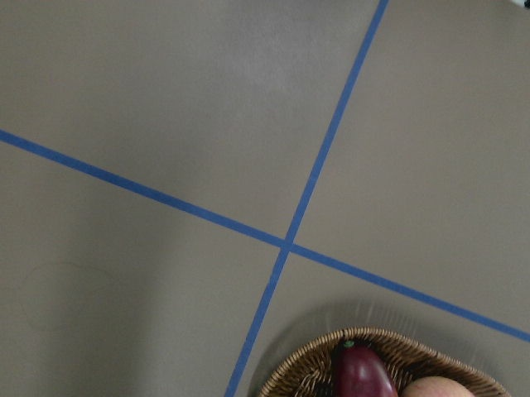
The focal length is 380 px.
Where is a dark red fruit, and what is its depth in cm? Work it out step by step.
Position in the image: (359, 371)
Opposite edges: (334, 368), (385, 368)
Size in pixels = 385 - 334 = 51 px
Physical size: about 5.2 cm
Distance = focal length * physical size / size in pixels = 380 * 5.2 / 51 = 38.7 cm
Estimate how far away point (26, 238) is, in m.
0.378
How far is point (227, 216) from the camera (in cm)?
41.7
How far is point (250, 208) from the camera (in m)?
0.422
